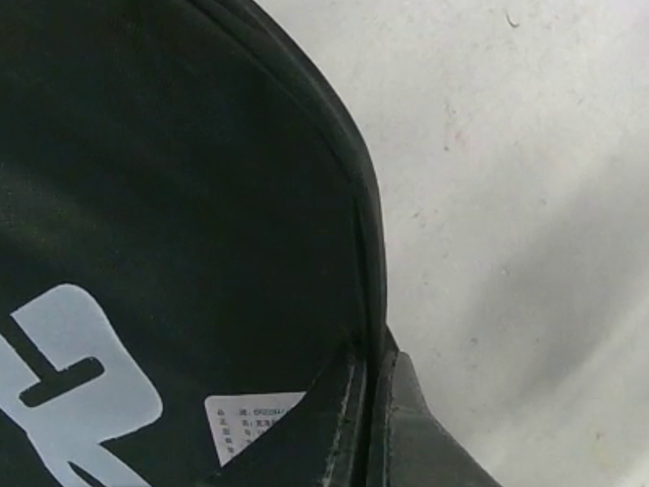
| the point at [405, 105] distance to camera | 12.4 inches |
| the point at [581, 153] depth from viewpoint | 13.5 inches |
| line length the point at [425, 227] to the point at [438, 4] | 3.9 inches |
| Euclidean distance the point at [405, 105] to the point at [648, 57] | 5.3 inches |
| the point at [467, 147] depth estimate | 12.9 inches |
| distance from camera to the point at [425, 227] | 12.9 inches |
